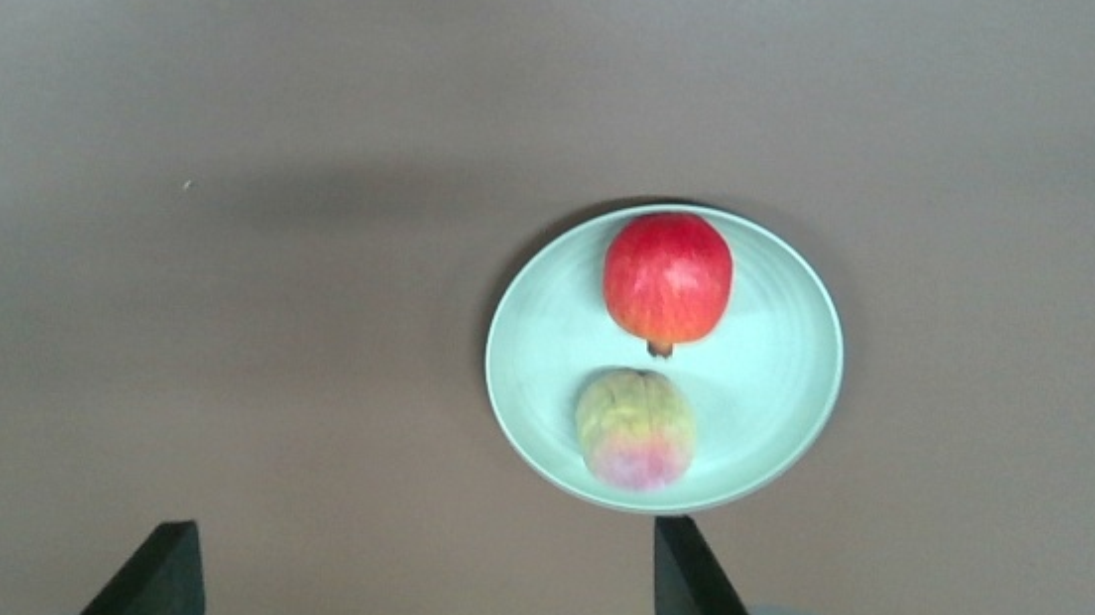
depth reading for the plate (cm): 51.3
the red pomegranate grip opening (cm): 7.7
